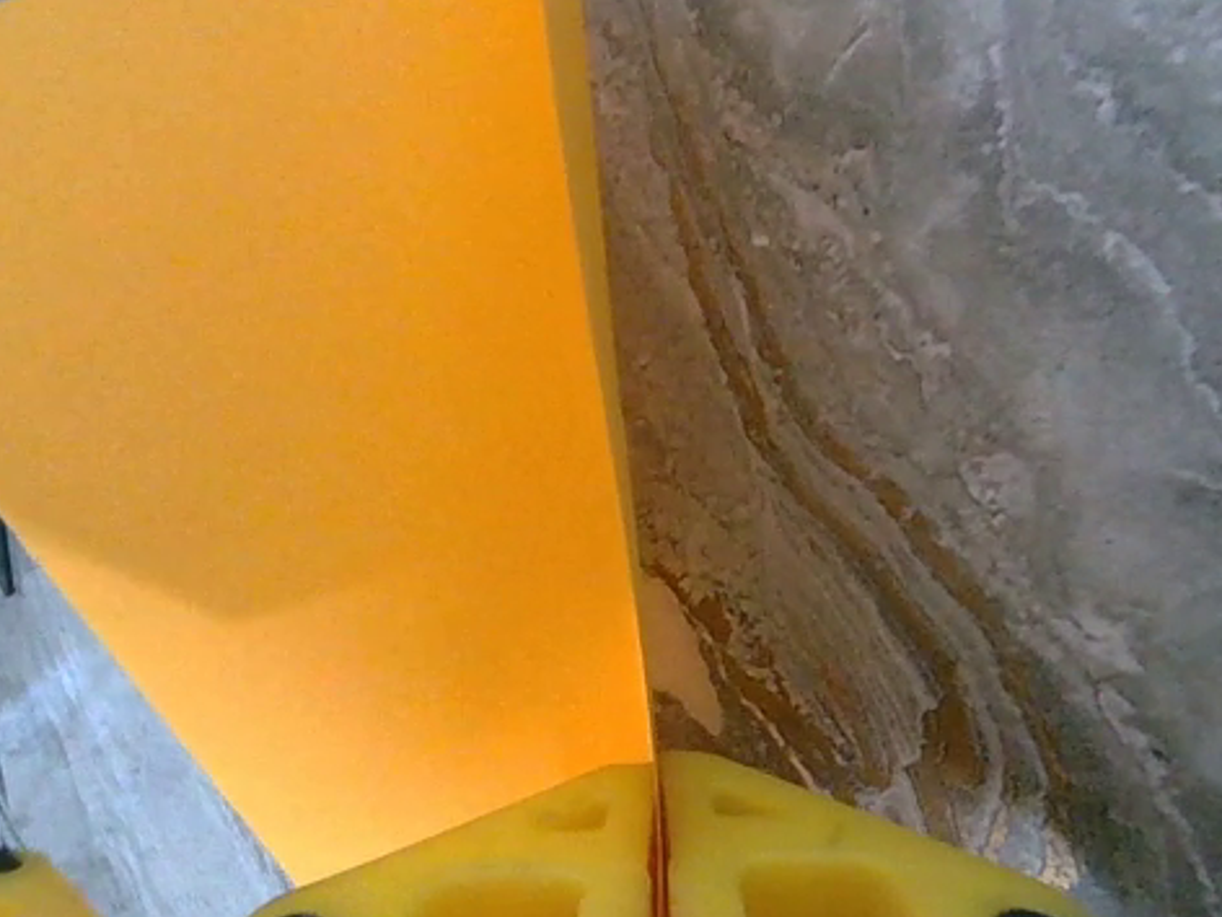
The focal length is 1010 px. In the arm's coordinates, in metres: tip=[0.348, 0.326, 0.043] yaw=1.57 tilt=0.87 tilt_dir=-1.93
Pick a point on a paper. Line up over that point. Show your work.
Paper: at (288, 374)
Going straight down, the gripper lands at: (822, 724)
Offset right in the picture ≈ -0.026 m
Offset up in the picture ≈ 0.041 m
Picture right, in the arm's axes = (cos(yaw), sin(yaw)) = (cos(1.57), sin(1.57)) = (0.001, 1.000)
Picture up, in the arm's axes = (-sin(yaw), cos(yaw)) = (-1.000, 0.001)
Move = offset right × picture right + offset up × picture up = -0.026 × (0.001, 1.000) + 0.041 × (-1.000, 0.001) = (-0.041, -0.026) m
New position = tip + move = (0.348, 0.326) + (-0.041, -0.026) = (0.307, 0.300) m
Length of the move = √((-0.041)² + (-0.026)²) = 0.049 m
Lined up before the move (within 0.02 m)? 0.049 ≥ 0.02, so no
